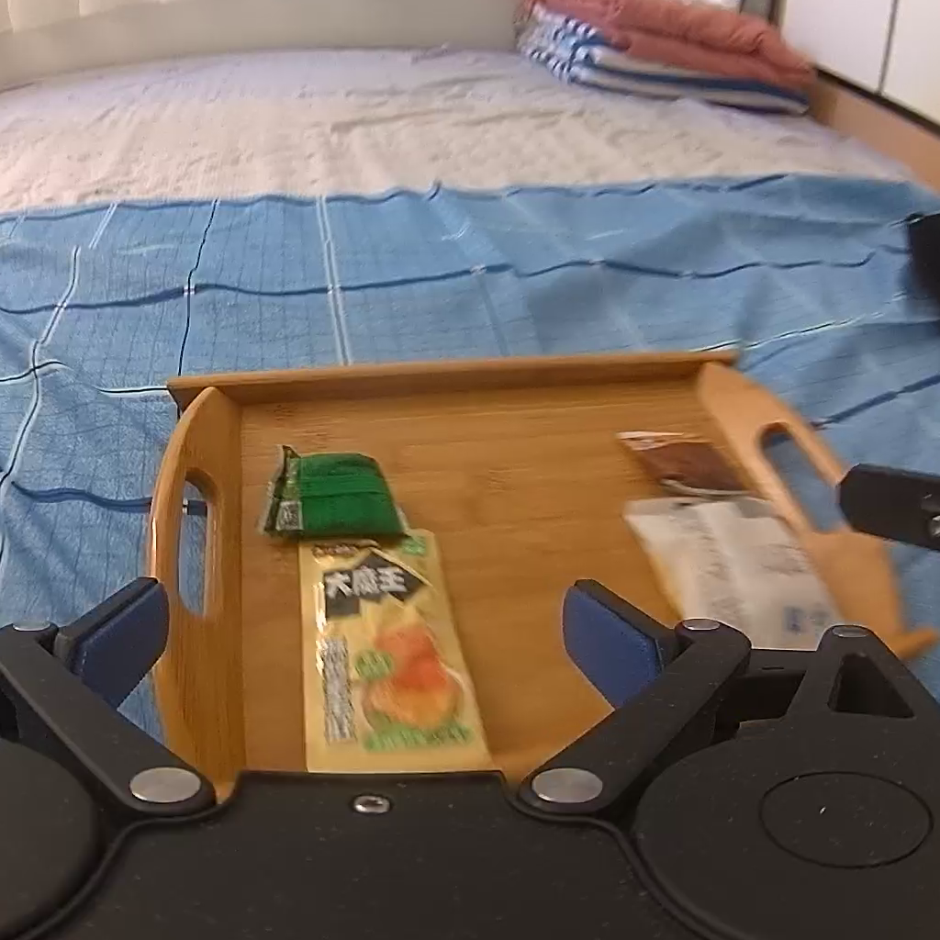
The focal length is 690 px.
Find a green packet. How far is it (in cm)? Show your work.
Location: (338, 494)
Endpoints: (269, 492), (396, 504)
Apparent size = sqrt((396 - 269)**2 + (504 - 492)**2) = 128 px
Actual size ~ 6.0 cm
Depth = focal length * actual size / apparent size = 690 * 6.0 / 128 = 32.3 cm
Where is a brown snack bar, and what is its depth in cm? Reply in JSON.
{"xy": [682, 465], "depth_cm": 34.3}
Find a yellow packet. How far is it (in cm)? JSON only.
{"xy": [388, 658], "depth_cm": 26.4}
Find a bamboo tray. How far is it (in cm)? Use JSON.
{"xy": [467, 411], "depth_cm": 39.8}
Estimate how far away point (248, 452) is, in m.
0.369
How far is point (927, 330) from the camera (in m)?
0.503
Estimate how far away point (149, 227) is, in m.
0.603
